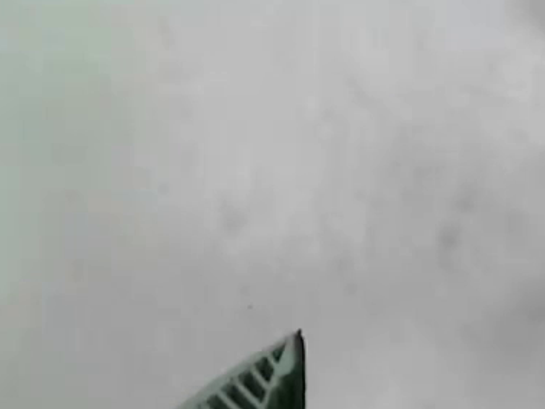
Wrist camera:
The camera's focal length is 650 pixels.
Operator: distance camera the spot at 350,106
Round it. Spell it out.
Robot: twenty-one centimetres
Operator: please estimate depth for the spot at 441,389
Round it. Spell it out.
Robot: seventeen centimetres
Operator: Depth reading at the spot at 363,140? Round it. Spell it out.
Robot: twenty centimetres
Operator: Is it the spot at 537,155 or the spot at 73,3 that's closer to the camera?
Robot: the spot at 537,155
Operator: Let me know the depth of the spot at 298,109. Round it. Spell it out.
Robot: twenty-one centimetres
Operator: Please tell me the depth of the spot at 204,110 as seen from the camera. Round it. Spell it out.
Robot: twenty-two centimetres
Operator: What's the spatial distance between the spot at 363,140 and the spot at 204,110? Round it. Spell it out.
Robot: five centimetres
